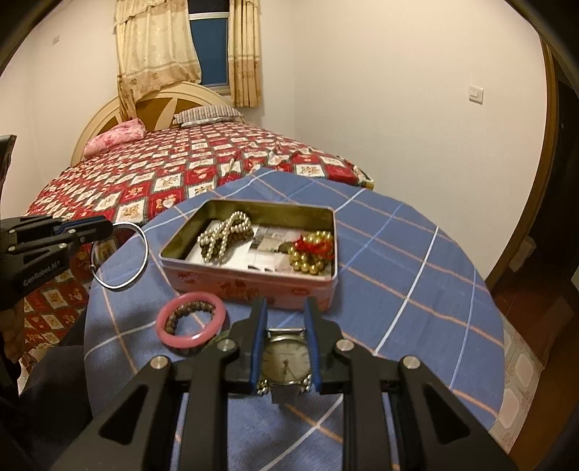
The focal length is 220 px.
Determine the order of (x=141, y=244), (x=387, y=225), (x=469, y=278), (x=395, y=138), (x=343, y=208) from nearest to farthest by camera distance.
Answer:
(x=469, y=278) → (x=141, y=244) → (x=387, y=225) → (x=343, y=208) → (x=395, y=138)

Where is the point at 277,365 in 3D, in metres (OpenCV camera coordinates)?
(-0.003, 0.056, 0.095)

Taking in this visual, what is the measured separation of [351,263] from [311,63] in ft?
7.72

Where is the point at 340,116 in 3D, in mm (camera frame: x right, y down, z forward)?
(510, -1143, 1658)

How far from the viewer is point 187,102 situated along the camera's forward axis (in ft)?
5.66

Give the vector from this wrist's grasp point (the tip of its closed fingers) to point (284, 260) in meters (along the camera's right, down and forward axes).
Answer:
(0.001, -0.019, 0.166)

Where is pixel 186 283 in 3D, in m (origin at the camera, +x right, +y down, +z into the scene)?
(-0.112, 0.042, 0.238)

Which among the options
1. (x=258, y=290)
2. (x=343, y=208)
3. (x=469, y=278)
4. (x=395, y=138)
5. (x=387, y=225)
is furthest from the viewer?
(x=395, y=138)

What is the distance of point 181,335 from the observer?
19.9 centimetres

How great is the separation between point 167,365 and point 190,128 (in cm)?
202.0

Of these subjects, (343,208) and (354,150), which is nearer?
(343,208)

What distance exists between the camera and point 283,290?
0.709 ft

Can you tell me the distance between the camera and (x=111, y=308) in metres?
0.20

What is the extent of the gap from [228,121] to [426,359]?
6.984 ft

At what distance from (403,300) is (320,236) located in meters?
0.14

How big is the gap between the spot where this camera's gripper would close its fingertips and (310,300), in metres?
0.03

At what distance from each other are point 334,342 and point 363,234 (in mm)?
294

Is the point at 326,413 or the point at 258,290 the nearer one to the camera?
the point at 326,413

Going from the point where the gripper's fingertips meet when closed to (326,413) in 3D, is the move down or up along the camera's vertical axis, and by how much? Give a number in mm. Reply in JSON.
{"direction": "down", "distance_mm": 99}

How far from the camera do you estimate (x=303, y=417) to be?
0.14 m

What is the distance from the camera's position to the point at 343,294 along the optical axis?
24.9 centimetres

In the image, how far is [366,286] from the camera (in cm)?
25.8

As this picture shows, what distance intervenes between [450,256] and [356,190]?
0.821ft

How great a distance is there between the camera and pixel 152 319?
20.7 centimetres

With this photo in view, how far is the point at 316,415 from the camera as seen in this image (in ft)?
0.46

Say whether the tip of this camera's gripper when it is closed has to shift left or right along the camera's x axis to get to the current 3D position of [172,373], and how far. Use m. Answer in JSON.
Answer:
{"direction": "left", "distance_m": 0.040}
